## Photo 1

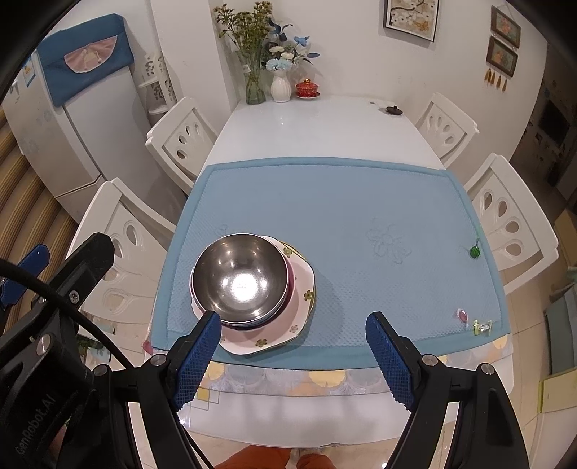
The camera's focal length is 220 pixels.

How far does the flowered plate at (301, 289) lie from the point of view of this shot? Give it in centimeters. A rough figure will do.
34 cm

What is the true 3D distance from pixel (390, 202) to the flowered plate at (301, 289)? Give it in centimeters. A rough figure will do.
31 cm

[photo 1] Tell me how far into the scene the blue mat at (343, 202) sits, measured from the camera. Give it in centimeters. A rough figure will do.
48 cm

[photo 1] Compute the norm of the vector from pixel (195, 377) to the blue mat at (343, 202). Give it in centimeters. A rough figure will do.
46 cm

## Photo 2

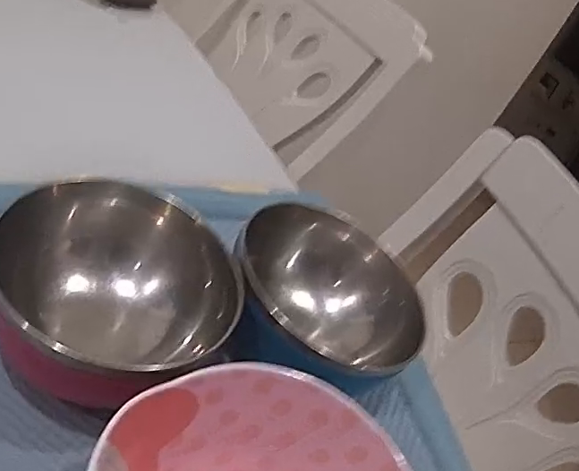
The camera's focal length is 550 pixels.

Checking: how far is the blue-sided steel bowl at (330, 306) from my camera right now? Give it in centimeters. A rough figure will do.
33 cm

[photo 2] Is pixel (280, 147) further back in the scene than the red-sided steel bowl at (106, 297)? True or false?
true

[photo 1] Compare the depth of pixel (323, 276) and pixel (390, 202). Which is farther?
pixel (390, 202)

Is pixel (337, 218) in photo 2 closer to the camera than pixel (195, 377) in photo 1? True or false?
false

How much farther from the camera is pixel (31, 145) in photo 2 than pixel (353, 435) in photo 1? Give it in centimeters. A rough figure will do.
13 cm

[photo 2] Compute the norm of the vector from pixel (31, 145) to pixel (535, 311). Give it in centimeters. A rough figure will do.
42 cm

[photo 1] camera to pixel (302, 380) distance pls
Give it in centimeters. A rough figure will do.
30 cm

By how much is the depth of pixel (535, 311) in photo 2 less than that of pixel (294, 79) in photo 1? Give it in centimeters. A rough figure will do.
40 cm

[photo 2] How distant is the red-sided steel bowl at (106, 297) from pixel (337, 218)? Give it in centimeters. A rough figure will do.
15 cm

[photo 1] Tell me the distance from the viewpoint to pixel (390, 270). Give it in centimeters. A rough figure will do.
39 cm

